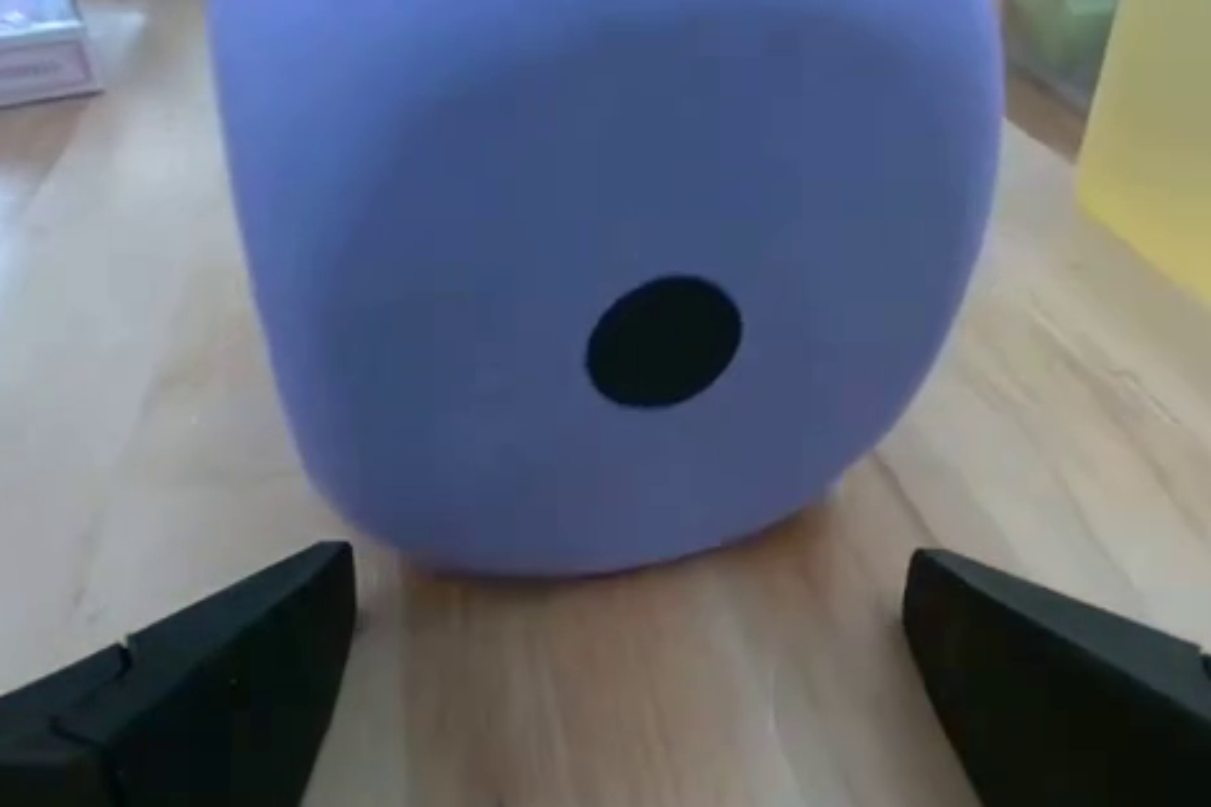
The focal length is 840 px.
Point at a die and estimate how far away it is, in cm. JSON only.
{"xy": [609, 256], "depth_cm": 7.3}
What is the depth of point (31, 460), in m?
0.13
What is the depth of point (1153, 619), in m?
0.11
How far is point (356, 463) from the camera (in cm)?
8.4
